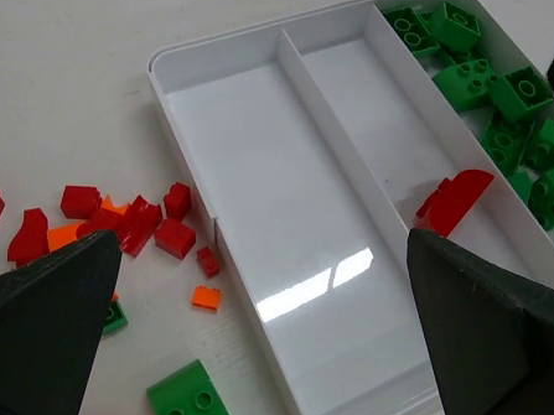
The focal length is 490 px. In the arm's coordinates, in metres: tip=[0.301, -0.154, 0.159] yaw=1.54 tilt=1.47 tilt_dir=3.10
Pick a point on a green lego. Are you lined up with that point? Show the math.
Green lego: pixel (185, 401)
Going straight down, the gripper lands at: (245, 361)
Error right in the picture ≈ -0.030 m
Error up in the picture ≈ -0.025 m
Picture right, in the arm's axes = (cos(yaw), sin(yaw)) = (cos(1.54), sin(1.54)) = (0.031, 1.000)
Picture up, in the arm's axes = (-sin(yaw), cos(yaw)) = (-1.000, 0.031)
Move = error right × picture right + error up × picture up = -0.030 × (0.031, 1.000) + (-0.025) × (-1.000, 0.031) = (0.024, -0.031) m
Goal = tip + move = (0.301, -0.154) + (0.024, -0.031) = (0.325, -0.185) m
Length of the move = √(0.024² + (-0.031)²) = 0.039 m
Lined up (within 0.02 m)? 0.039 ≥ 0.02, so no
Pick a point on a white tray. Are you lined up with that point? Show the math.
White tray: pixel (312, 133)
Going straight down, the gripper lands at: (245, 361)
Error right in the picture ≈ 0.043 m
Error up in the picture ≈ 0.158 m
Picture right, in the arm's axes = (cos(yaw), sin(yaw)) = (cos(1.54), sin(1.54)) = (0.031, 1.000)
Picture up, in the arm's axes = (-sin(yaw), cos(yaw)) = (-1.000, 0.031)
Move = error right × picture right + error up × picture up = 0.043 × (0.031, 1.000) + 0.158 × (-1.000, 0.031) = (-0.157, 0.048) m
Goal = tip + move = (0.301, -0.154) + (-0.157, 0.048) = (0.144, -0.106) m
Length of the move = √((-0.157)² + 0.048²) = 0.164 m
Lined up (within 0.02 m)? 0.164 ≥ 0.02, so no
